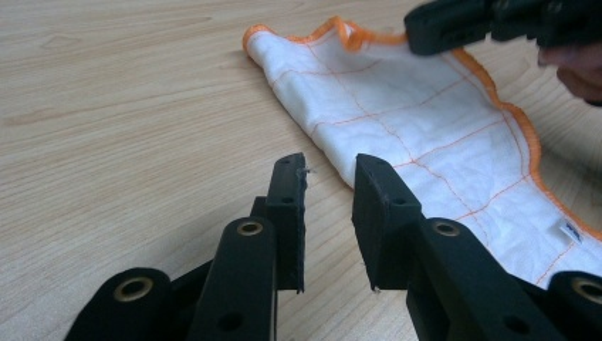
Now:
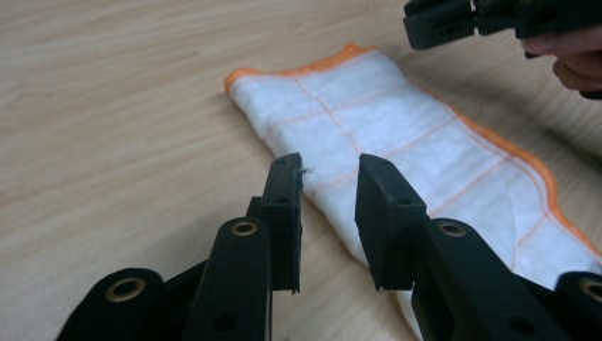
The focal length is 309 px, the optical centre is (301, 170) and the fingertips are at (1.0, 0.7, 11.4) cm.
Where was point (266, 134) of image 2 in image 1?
[278, 82]
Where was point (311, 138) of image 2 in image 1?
[319, 88]
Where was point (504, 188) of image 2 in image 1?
[490, 147]
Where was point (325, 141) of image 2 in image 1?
[331, 93]
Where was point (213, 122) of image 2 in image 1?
[227, 72]
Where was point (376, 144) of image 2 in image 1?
[376, 102]
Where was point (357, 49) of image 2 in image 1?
[356, 25]
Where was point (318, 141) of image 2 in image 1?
[325, 91]
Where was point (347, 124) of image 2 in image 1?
[350, 85]
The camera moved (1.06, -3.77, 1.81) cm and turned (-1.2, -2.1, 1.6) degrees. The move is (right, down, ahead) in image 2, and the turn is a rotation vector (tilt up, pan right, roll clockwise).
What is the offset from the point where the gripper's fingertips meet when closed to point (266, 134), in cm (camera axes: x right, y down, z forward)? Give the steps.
Same point in image 1: (278, 82)
Lens distortion: small
With the camera's turn undone = (278, 82) rotated by (1.2, 2.1, -1.6) degrees = (287, 76)
Shift in y = 76 − 134 = -58 px
Pixels from centre = 76 − 170 = -94 px
Depth = (focal length × move down − pixels from centre × move ahead) / shift = (309 × (-3.77) − (-94) × 1.81) / (-58) = (-1164.93 − (-170.14)) / (-58) = -994.79 / (-58) = 17.2 cm
Right of the camera = (x − centre x) × depth / focal length = (266 − 301) × 17.2 / 309 = -1.9 cm
Down from the camera = (y − centre y) × depth / focal length = (134 − 170) × 17.2 / 309 = -2.0 cm
Offset = (right, down, depth) − fingertips = (-1.9, -2.0, 17.2) − (1.0, 0.7, 11.4) = (-2.9, -2.7, 5.8) cm
Between the fingers? no
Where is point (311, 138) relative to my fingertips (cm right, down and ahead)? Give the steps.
Same point in image 1: (319, 88)
Lens distortion: small
With the camera's turn undone = (319, 88) rotated by (1.2, 2.1, -1.6) degrees = (328, 80)
Shift in y = 80 − 138 = -58 px
Pixels from centre = 80 − 170 = -90 px
Depth = (focal length × move down − pixels from centre × move ahead) / shift = (309 × (-3.77) − (-90) × 1.81) / (-58) = (-1164.93 − (-162.9)) / (-58) = -1002.03 / (-58) = 17.3 cm
Right of the camera = (x − centre x) × depth / focal length = (311 − 301) × 17.3 / 309 = 0.6 cm
Down from the camera = (y − centre y) × depth / focal length = (138 − 170) × 17.3 / 309 = -1.8 cm
Offset = (right, down, depth) − fingertips = (0.6, -1.8, 17.3) − (1.0, 0.7, 11.4) = (-0.4, -2.5, 5.9) cm
Between the fingers? no
